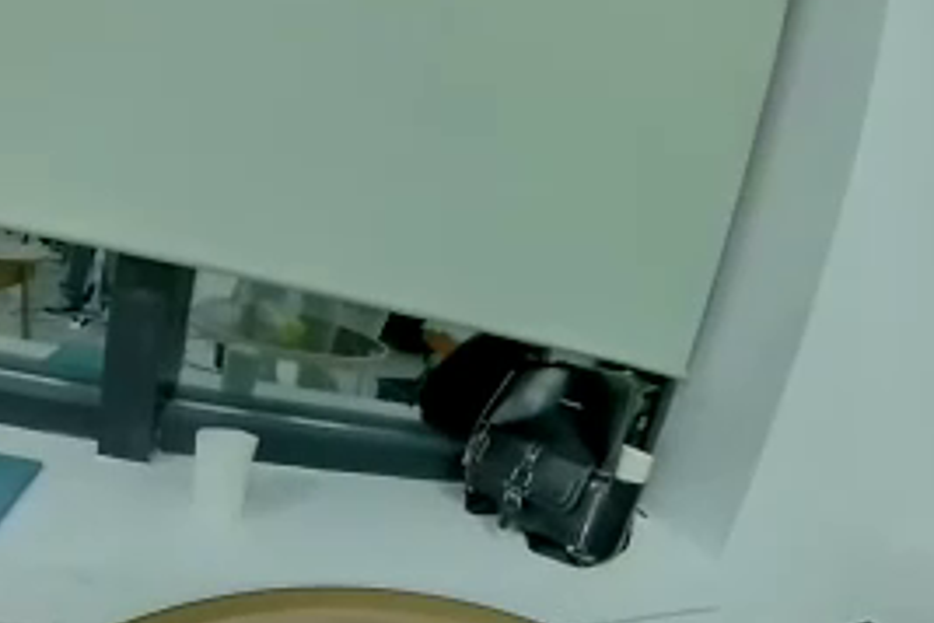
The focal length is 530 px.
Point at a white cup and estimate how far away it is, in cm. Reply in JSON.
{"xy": [222, 449], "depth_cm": 57.5}
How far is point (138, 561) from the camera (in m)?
0.46
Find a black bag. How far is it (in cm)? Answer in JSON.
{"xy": [557, 467], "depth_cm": 76.2}
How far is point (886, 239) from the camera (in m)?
0.87
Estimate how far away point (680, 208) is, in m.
0.87
